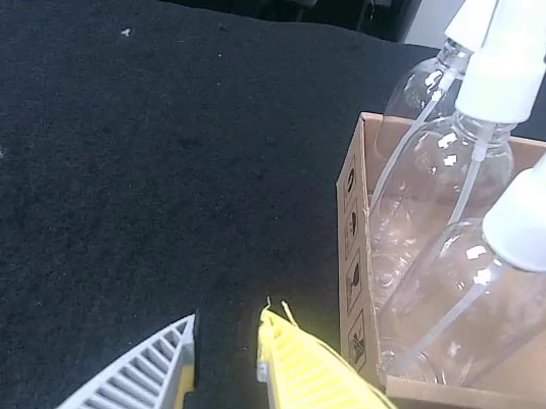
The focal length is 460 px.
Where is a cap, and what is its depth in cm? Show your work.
Location: (505, 71)
Edge pixels: (483, 47), (545, 67)
Apparent size = √((545 - 483)² + (67 - 47)²) = 65 px
True size ≈ 2.0 cm
Distance = focal length · true size / apparent size = 460 · 2.0 / 65 = 14.2 cm
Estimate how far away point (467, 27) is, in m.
0.178
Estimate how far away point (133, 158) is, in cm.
28.8
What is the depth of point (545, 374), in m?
0.224
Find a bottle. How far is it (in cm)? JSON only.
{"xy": [480, 291], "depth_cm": 14.4}
